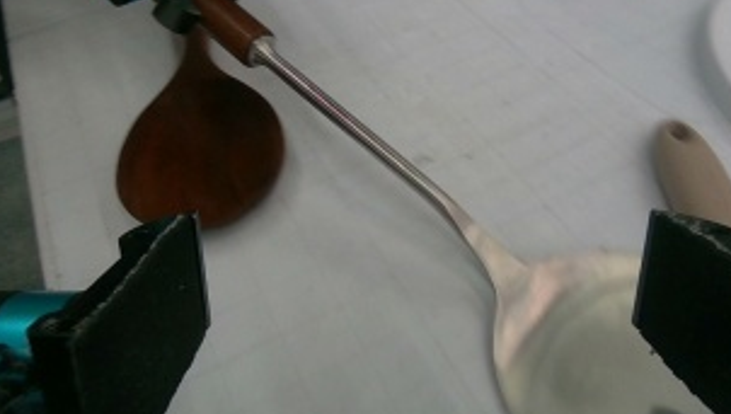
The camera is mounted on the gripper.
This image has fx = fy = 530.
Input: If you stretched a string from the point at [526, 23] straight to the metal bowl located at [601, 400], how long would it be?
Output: Around 21 cm.
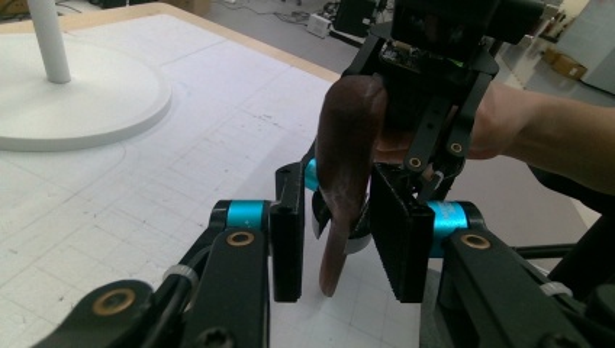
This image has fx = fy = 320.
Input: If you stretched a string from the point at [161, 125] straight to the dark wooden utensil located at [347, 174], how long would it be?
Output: Around 29 cm.
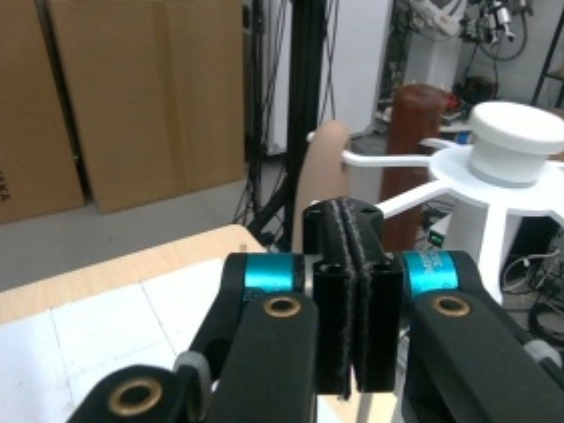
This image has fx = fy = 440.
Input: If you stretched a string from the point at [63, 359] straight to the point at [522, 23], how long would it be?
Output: Around 338 cm.
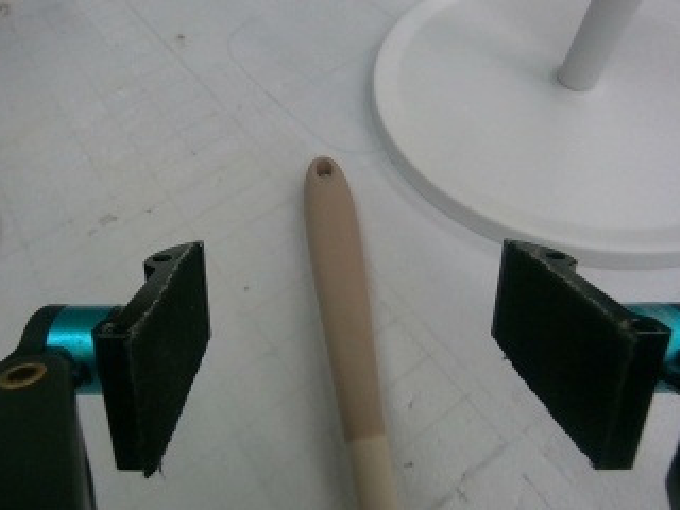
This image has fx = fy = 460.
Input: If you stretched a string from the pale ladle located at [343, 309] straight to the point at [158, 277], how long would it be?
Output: Around 10 cm.
